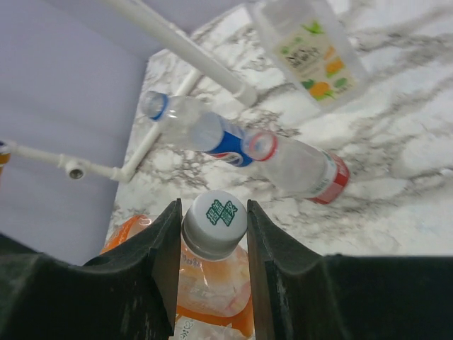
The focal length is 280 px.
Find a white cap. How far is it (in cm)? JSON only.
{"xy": [214, 226], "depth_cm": 12.7}
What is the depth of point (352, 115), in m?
0.385
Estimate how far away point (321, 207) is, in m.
0.379
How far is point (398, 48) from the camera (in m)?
0.366
